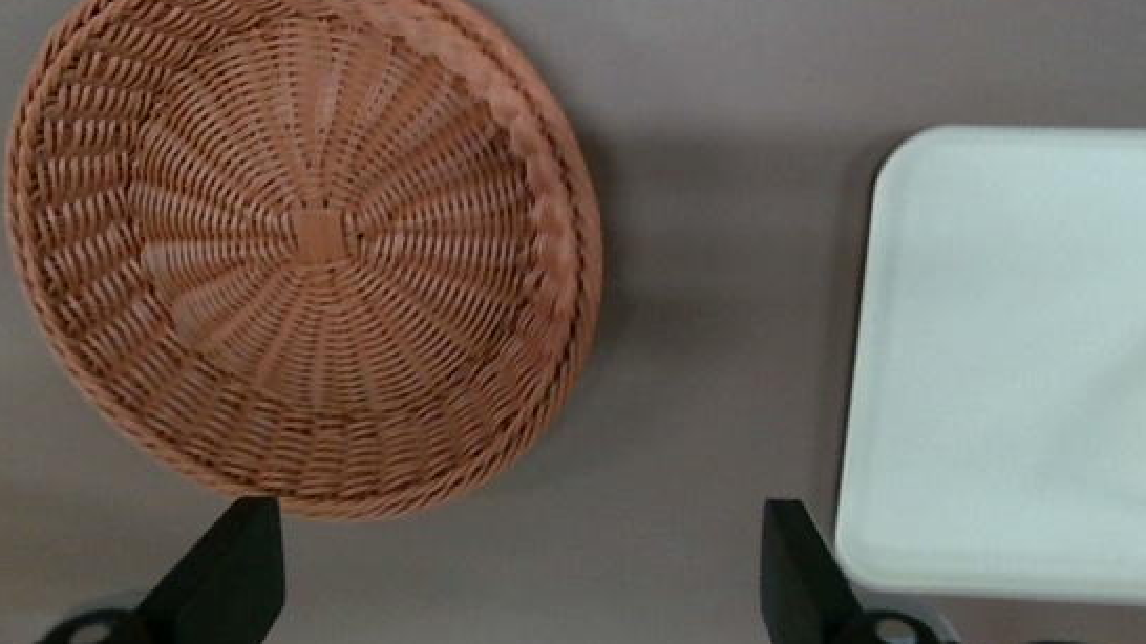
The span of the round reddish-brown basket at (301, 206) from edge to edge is 288 mm.
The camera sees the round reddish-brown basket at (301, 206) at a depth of 426 mm.
